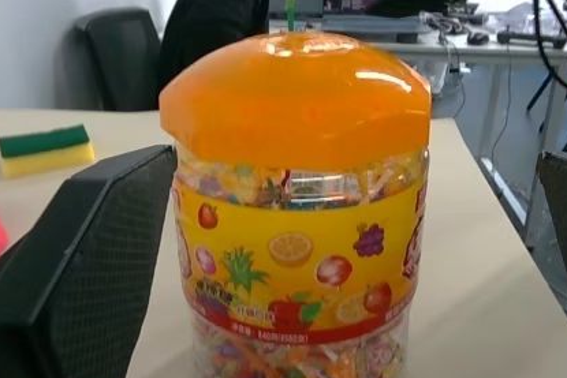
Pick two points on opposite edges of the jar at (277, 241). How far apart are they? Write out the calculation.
Real size ≈ 12.4 cm
Endpoints: (178, 253), (422, 224)
Size in the image = √((422 - 178)² + (253 - 224)²) = 246 px
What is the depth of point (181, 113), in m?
0.254
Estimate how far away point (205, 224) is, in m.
0.252
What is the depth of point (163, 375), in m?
0.335
